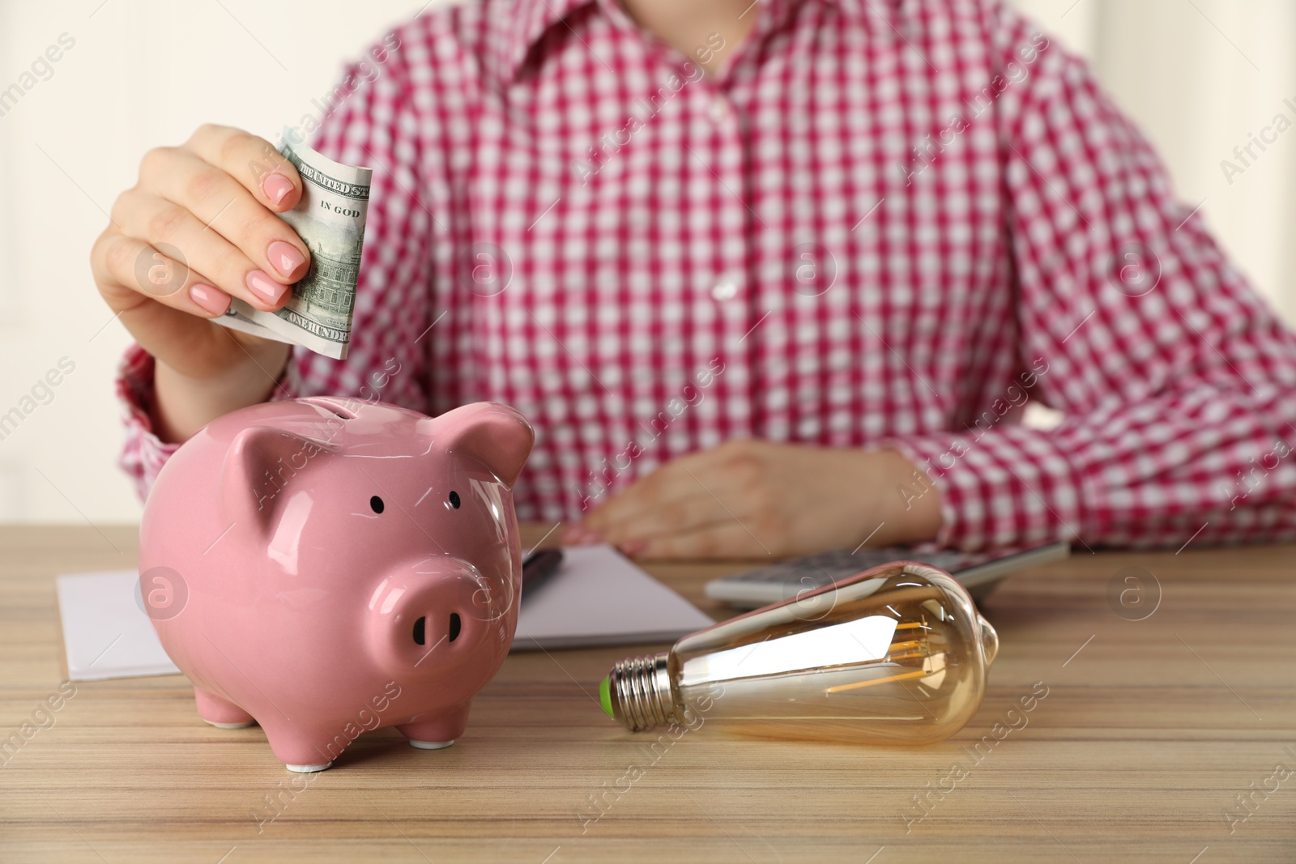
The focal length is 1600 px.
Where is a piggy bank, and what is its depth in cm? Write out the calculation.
Pixel: (338, 569)
Edges: (155, 627), (509, 511)
Apparent span = sqrt((509 - 155)^2 + (627 - 511)^2) = 373 px
True span ≈ 11.6 cm
Depth = focal length * true span / apparent span = 1600 * 11.6 / 373 = 49.8 cm
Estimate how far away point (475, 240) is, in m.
1.049
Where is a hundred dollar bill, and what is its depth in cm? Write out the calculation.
Pixel: (330, 258)
Edges: (298, 343), (337, 162)
Apparent span = sqrt((337 - 298)^2 + (343 - 162)^2) = 185 px
True span ≈ 6.4 cm
Depth = focal length * true span / apparent span = 1600 * 6.4 / 185 = 55.4 cm
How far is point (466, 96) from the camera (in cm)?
104.7
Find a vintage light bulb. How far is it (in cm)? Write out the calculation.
Pixel: (826, 666)
Edges: (600, 693), (997, 639)
Apparent span = sqrt((997 - 600)^2 + (693 - 639)^2) = 401 px
True span ≈ 13.1 cm
Depth = focal length * true span / apparent span = 1600 * 13.1 / 401 = 52.3 cm
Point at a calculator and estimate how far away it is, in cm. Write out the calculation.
Pixel: (867, 559)
Edges: (706, 587), (1069, 553)
Apparent span = sqrt((1069 - 706)^2 + (587 - 553)^2) = 365 px
True span ≈ 15.5 cm
Depth = focal length * true span / apparent span = 1600 * 15.5 / 365 = 67.9 cm
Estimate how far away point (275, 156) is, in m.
0.563
